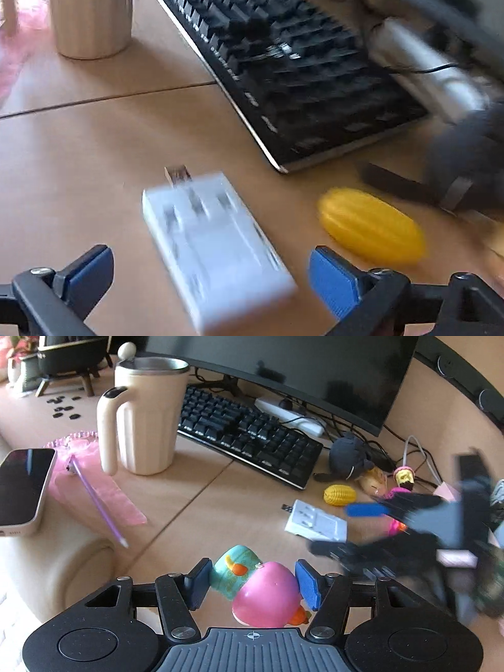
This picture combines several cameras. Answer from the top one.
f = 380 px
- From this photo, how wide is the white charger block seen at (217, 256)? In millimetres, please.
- 51 millimeters.
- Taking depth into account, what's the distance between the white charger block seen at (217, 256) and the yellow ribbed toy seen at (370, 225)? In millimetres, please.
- 93 millimeters.
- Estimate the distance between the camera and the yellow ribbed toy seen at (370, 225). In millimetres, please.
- 200 millimeters.
